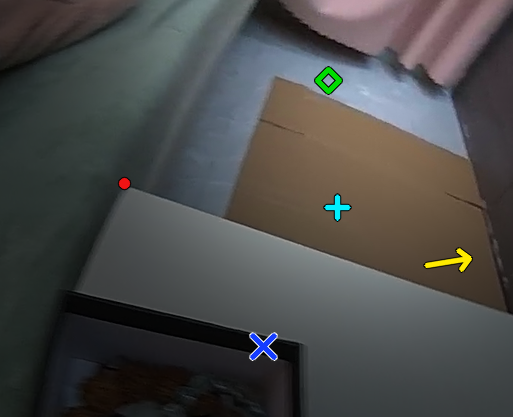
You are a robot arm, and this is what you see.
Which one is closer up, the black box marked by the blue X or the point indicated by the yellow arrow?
black box marked by the blue X
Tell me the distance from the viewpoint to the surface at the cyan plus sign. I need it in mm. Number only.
1006
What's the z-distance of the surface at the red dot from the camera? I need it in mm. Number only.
341
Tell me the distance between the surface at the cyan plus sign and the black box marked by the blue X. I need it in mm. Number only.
844
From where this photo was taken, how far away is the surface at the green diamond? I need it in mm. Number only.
1385
